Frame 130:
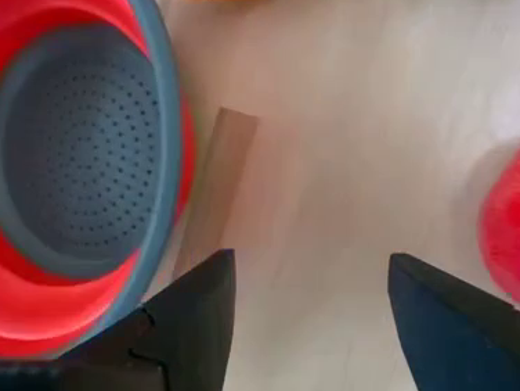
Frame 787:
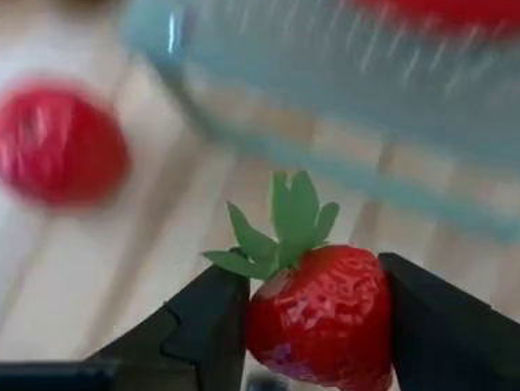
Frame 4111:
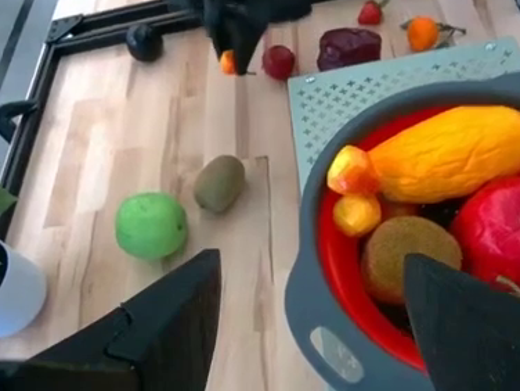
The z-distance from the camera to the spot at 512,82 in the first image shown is 19 centimetres.
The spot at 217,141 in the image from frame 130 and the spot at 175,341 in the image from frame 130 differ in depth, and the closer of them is the spot at 175,341 in the image from frame 130.
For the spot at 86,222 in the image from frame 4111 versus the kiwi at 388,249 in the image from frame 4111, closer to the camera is the kiwi at 388,249 in the image from frame 4111.
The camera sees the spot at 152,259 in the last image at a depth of 54 centimetres.
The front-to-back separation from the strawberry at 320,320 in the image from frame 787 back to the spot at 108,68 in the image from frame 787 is 24 centimetres.
